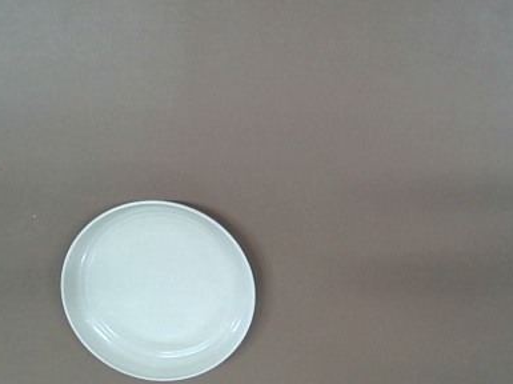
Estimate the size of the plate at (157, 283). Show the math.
Real size ≈ 19.9 cm
Edges: (61, 291), (255, 291)
Apparent size = 255 - 61 = 194 px
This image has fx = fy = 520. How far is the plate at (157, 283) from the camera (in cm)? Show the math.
Distance from the camera = focal length * real size / apparent size = 520 * 19.9 / 194 = 53.3 cm
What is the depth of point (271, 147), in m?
0.518
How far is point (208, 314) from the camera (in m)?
0.558
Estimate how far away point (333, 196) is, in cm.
53.1
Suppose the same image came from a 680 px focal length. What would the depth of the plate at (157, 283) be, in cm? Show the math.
Distance from the camera = focal length * real size / apparent size = 680 * 19.9 / 194 = 69.8 cm
